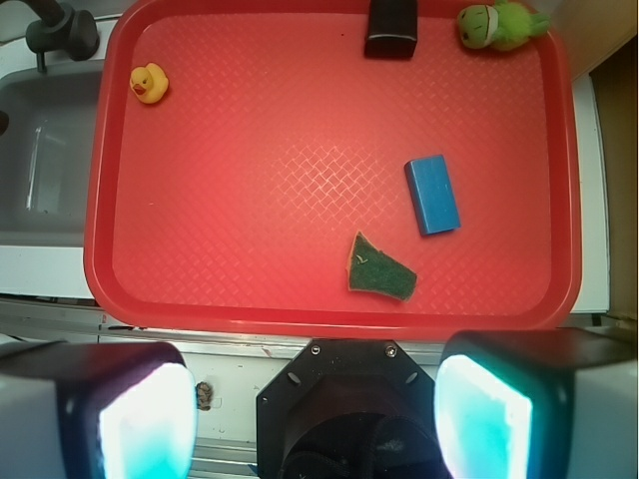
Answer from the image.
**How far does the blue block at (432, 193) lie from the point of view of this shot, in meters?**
0.262 m.

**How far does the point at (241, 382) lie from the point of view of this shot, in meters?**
0.281 m.

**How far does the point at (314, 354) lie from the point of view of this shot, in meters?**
0.263 m.

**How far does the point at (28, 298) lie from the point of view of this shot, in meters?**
0.294 m.

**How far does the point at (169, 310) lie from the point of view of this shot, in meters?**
0.277 m.

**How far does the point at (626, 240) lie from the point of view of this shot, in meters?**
0.260 m.

